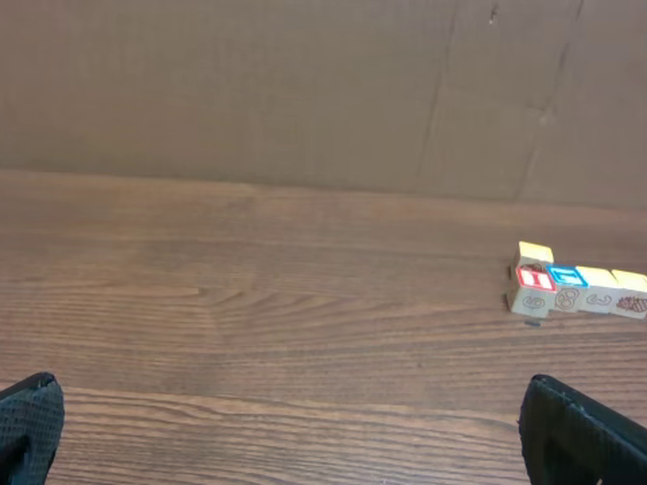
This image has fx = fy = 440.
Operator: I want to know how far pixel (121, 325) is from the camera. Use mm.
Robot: 337
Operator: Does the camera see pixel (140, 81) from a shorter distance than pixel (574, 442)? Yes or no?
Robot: No.
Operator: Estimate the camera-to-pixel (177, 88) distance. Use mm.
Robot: 556
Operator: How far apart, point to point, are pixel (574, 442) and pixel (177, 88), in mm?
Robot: 583
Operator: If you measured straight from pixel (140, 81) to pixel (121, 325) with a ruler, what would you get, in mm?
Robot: 358
